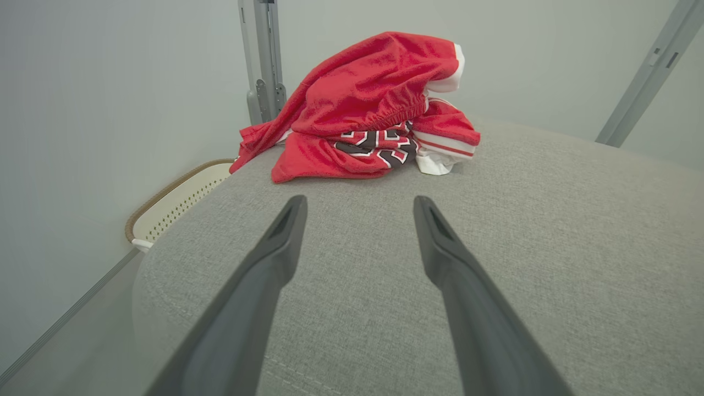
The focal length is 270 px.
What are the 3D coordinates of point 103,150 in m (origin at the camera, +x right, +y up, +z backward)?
(-0.413, 0.066, -0.428)

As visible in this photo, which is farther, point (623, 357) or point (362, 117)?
point (362, 117)

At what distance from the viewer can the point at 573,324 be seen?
0.17m

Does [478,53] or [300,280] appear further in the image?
[478,53]

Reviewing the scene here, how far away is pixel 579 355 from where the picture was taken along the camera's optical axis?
15.6 cm

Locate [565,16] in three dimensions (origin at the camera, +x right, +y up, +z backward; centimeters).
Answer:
(44.6, 36.6, -54.0)

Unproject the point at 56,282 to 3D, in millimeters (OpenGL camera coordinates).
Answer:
(-472, -147, -398)

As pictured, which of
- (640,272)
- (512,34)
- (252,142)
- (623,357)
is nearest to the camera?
(623,357)

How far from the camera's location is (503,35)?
0.59 m

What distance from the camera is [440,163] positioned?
0.934 feet

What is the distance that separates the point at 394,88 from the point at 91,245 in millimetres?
562

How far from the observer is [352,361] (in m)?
0.15

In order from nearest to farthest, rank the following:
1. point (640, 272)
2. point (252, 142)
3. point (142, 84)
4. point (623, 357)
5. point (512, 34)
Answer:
point (623, 357) → point (640, 272) → point (252, 142) → point (142, 84) → point (512, 34)

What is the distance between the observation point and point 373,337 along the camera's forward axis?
6.33 inches

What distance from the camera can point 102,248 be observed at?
1.521 ft

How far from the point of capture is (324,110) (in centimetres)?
26.3

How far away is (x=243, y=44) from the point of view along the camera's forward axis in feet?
2.19

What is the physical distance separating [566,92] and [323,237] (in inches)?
28.13

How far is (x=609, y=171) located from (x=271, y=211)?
39.1 cm

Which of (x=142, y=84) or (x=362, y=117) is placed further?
(x=142, y=84)

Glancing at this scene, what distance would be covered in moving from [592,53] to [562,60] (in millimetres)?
56

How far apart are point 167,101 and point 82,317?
0.42 m

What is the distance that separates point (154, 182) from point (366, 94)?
0.51 meters
